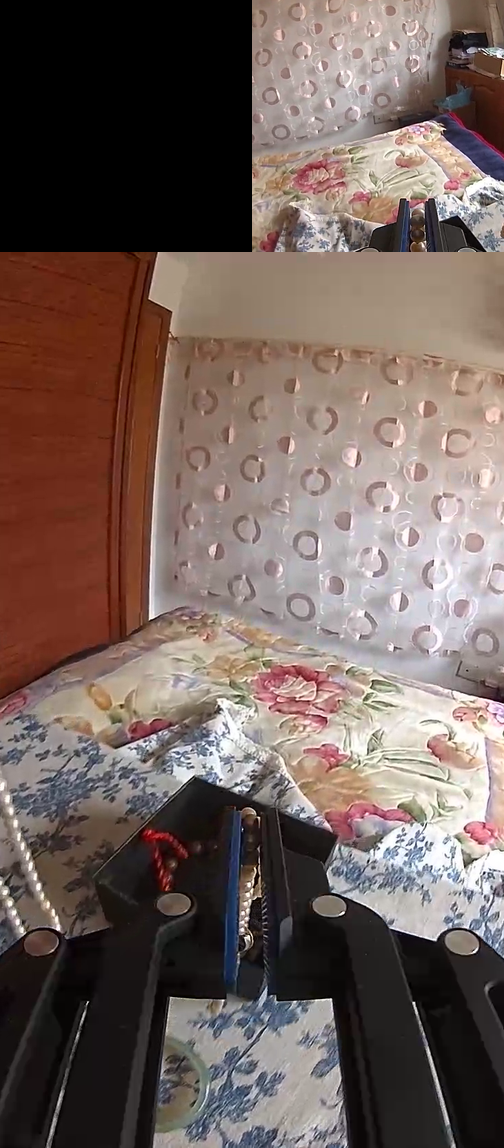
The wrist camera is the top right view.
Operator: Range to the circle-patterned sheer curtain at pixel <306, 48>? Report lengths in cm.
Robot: 189.5
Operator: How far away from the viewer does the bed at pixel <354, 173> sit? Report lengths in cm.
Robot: 118.1
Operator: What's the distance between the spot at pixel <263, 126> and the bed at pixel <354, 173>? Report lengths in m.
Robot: 1.204
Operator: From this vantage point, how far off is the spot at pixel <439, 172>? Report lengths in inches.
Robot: 42.5
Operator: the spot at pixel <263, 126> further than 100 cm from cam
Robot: yes
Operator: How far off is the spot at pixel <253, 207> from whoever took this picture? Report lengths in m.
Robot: 0.964
